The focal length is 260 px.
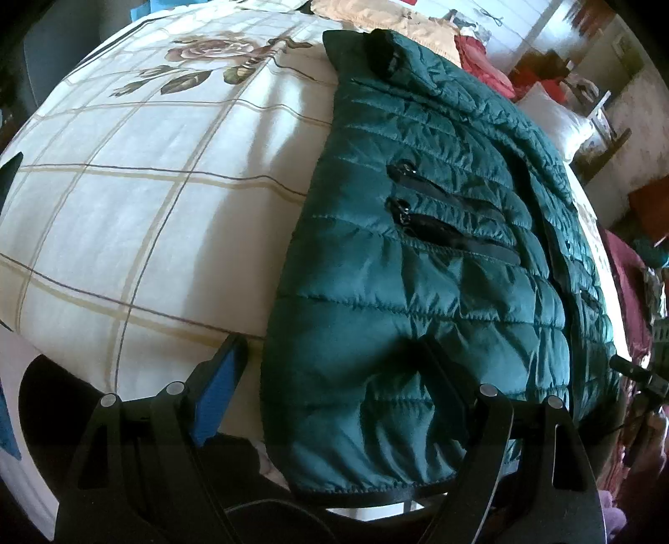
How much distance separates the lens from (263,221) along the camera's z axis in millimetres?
146

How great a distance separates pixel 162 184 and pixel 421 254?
16.8 cm

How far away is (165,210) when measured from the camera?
0.132 m

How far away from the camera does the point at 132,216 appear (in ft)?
0.406

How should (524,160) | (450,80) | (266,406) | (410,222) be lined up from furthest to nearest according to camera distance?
1. (524,160)
2. (450,80)
3. (410,222)
4. (266,406)

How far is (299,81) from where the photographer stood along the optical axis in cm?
23.0

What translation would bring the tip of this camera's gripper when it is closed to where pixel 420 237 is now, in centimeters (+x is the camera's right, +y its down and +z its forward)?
(5.1, -5.6, 0.9)

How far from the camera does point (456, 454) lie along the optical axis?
0.280 ft

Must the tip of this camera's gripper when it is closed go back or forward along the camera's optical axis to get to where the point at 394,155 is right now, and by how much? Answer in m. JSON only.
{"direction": "forward", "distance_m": 0.034}

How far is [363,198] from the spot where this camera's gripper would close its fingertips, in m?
0.077

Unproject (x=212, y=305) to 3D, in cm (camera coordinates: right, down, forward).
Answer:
(-6.0, 1.6, 12.0)

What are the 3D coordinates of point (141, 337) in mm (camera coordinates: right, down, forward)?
(-96, 33, 102)

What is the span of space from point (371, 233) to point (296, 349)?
66mm

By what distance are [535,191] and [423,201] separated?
0.220 meters

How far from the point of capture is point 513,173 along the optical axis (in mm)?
223

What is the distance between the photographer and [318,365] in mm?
94

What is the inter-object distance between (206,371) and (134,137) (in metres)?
0.204

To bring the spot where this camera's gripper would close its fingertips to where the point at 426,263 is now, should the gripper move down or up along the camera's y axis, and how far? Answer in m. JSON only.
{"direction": "up", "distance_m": 0.040}

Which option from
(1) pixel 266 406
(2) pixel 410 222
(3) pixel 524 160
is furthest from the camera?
(3) pixel 524 160

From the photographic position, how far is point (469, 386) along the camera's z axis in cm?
7.3

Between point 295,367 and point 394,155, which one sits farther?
point 394,155

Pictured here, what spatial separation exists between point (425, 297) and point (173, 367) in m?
0.127

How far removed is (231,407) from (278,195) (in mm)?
126

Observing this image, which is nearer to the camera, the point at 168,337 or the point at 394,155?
the point at 168,337

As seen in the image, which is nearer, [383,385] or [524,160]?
[383,385]

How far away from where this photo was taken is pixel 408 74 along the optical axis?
0.606 ft

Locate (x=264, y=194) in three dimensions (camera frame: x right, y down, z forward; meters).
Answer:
(-0.042, -0.050, 0.154)
